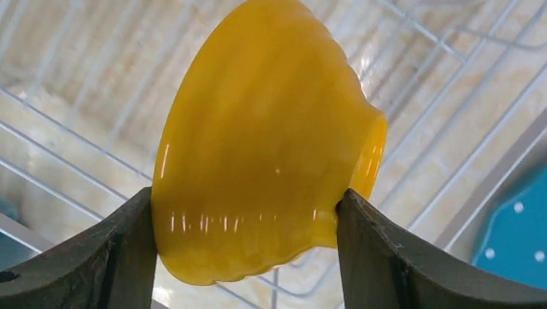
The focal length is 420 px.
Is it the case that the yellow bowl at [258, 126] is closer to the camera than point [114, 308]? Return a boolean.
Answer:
False
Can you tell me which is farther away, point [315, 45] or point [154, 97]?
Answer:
point [154, 97]
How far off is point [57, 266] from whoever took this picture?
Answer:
The depth is 78mm.
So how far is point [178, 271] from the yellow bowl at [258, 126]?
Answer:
Close to 55mm.
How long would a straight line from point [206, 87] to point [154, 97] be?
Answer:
About 187mm apart.
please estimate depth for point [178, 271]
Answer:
Around 138mm.
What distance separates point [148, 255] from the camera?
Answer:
Close to 121mm.
